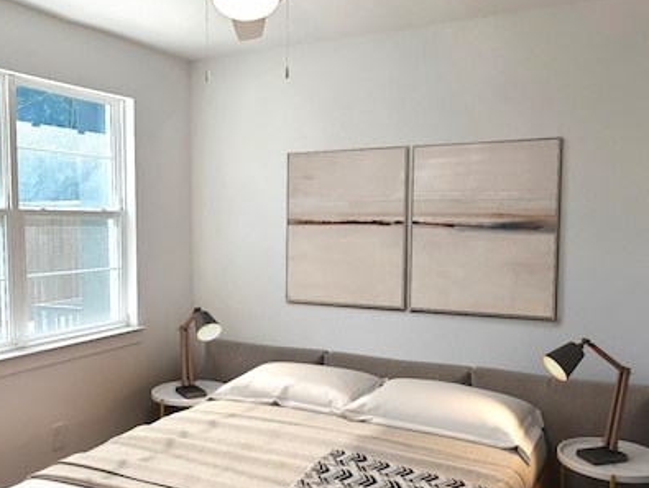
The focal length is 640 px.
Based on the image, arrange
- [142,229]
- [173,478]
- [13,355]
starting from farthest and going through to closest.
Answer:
[142,229]
[13,355]
[173,478]

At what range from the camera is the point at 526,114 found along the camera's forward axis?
338 cm

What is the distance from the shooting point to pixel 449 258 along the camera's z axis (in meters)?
3.54

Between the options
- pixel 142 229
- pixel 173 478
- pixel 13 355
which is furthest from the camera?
pixel 142 229

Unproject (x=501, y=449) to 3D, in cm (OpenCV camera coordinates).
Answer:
(75, 88, 278)

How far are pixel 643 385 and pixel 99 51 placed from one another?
3.28 meters

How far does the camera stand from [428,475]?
2.41 meters

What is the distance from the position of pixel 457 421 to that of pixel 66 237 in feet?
7.41

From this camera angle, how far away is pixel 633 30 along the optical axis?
3.17m

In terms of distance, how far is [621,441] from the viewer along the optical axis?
3036mm

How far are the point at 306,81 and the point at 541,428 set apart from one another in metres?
2.30

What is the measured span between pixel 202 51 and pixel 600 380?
9.57 feet

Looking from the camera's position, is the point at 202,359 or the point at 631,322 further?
the point at 202,359

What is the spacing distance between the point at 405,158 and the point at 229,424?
1738 millimetres

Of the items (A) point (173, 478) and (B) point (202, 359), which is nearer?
(A) point (173, 478)

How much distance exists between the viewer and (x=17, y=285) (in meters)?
3.11

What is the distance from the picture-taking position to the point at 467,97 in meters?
3.50

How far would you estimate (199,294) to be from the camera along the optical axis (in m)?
4.29

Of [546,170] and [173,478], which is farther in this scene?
[546,170]

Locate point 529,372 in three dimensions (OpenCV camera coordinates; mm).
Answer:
(1057, 669, 3407)

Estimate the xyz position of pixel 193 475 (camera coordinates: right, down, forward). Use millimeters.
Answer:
(-498, 876, 2351)

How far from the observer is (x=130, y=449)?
2.60 m

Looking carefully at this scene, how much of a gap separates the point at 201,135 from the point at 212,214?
0.53 meters
